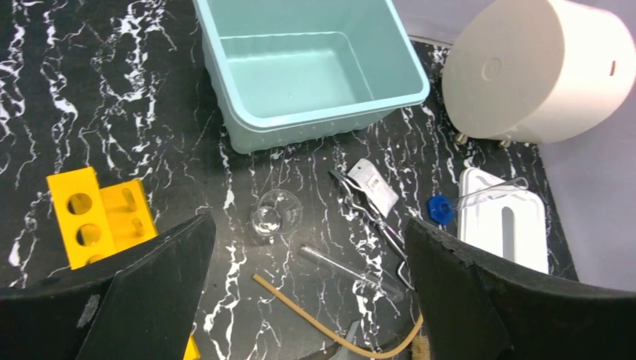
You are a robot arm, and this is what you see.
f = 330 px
<question>In the camera view, which horizontal direction from the gripper is the small tube at (325, 262) in?</question>
<answer>Right</answer>
<question>which way does the small tube at (325, 262) move in the image to get to the tan rubber tube at (337, 337), up or down?</question>
<answer>Down</answer>
<question>Which sideways direction should the gripper take to stay clear of the tan rubber tube at (337, 337)?</question>
<answer>Left</answer>
